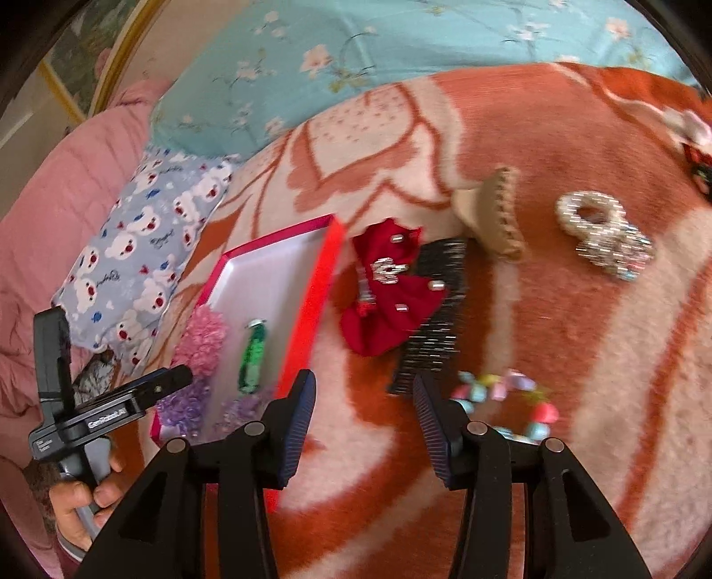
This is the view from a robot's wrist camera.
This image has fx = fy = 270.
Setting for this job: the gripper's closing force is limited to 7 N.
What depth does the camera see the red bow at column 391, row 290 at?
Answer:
21.0 cm.
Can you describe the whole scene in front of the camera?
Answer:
Hair accessories and bracelets are spread over a patterned orange and cream blanket, next to a shallow box with some items inside. Pillows and pink fabric lie behind them. Black gripper jaws show at the bottom, and a hand holding another black device is at the left.
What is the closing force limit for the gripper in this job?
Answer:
The closing force limit is 7 N.
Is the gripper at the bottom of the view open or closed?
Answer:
The gripper is open.
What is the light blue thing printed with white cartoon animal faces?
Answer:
A pillow
